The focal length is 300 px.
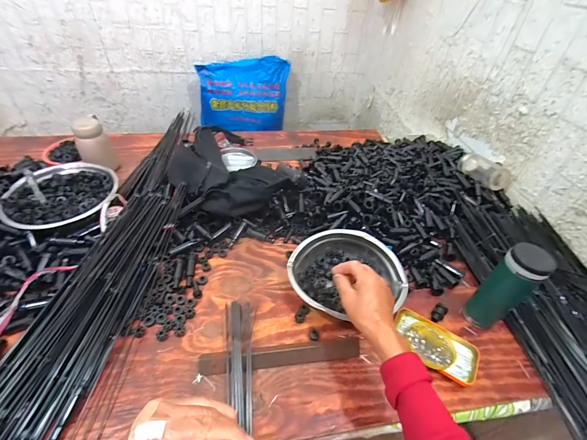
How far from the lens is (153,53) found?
168.4 centimetres

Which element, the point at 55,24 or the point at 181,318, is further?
the point at 55,24

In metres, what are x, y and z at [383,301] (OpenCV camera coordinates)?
(0.130, 0.117, 0.427)

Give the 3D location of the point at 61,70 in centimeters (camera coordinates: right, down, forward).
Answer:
(-133.0, -85.7, 170.6)

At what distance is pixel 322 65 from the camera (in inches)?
72.52

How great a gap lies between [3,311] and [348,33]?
1.933 meters

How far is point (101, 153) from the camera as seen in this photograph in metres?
0.832

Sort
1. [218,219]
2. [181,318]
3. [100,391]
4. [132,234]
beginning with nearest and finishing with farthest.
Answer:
1. [100,391]
2. [181,318]
3. [132,234]
4. [218,219]

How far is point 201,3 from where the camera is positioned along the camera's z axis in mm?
1529

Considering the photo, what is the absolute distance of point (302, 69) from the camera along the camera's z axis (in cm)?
184.2

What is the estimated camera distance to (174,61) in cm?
173.8

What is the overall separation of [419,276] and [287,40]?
1.613 m

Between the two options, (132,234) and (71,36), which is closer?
(132,234)

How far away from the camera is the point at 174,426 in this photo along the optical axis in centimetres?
24.8

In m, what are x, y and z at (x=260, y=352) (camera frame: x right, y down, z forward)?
(-0.056, 0.223, 0.499)

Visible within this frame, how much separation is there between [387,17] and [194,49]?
1.046 metres

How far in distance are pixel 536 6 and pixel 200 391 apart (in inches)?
44.61

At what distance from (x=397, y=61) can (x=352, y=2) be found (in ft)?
1.633

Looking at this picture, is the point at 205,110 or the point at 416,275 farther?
the point at 205,110

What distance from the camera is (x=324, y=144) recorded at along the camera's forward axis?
3.433ft

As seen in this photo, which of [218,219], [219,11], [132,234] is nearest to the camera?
[132,234]

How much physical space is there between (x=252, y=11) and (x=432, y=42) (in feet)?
3.193

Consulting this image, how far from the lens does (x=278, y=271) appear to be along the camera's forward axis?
0.636 m
